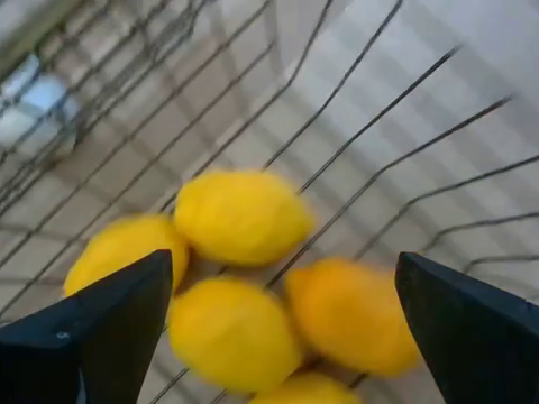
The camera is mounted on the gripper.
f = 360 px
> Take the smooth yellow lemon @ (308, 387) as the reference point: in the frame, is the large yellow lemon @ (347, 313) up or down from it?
Up.
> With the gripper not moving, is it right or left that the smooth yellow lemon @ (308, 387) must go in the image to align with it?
Left.
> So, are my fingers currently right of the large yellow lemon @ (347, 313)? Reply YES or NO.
NO.
